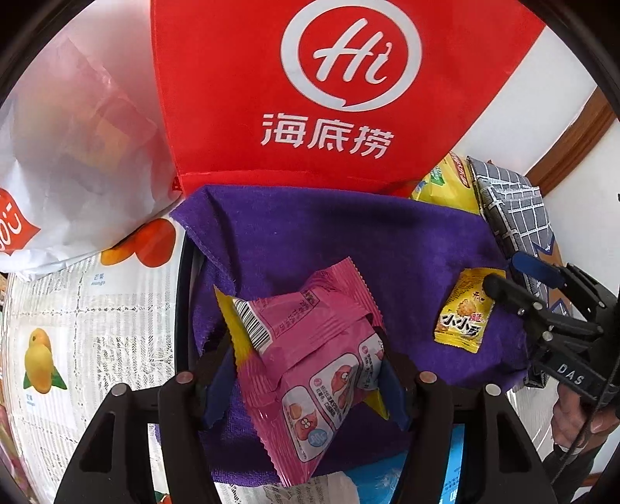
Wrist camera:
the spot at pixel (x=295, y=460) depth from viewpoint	7.8 centimeters
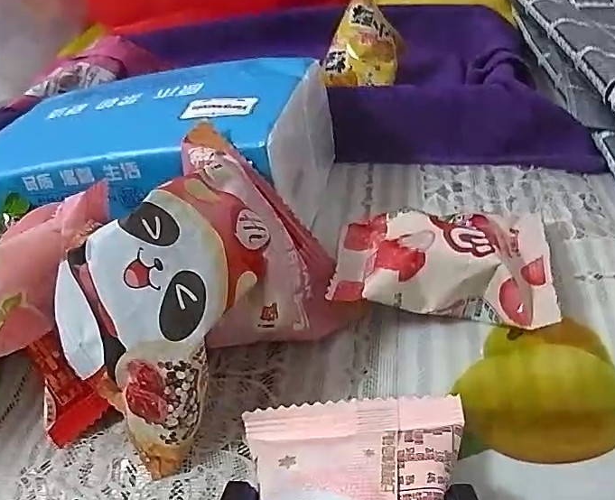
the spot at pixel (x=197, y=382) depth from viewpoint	13.0 centimeters
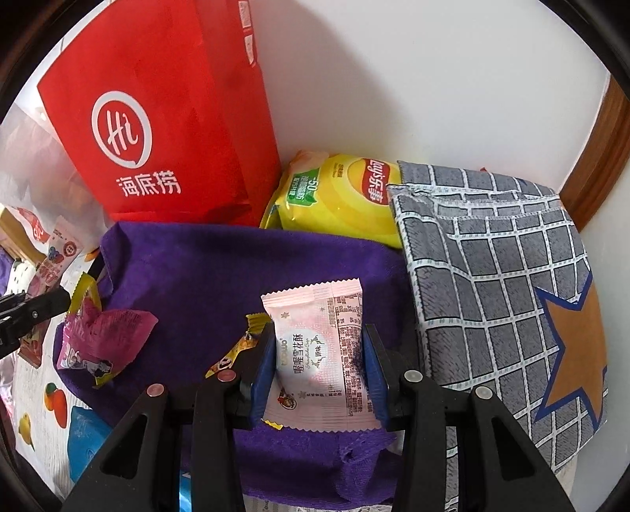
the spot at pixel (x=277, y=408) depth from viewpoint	9.4 centimeters
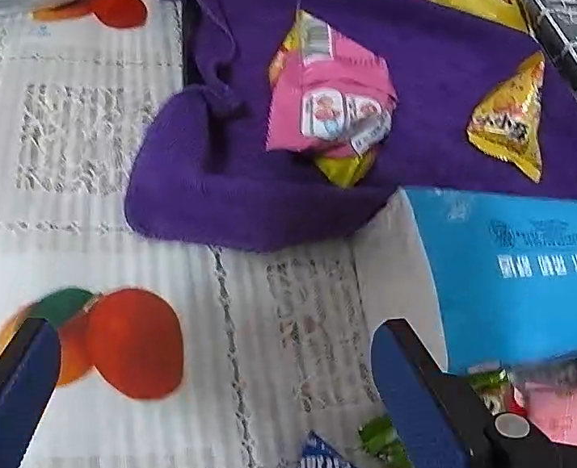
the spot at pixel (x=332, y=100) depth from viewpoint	23.1 centimeters
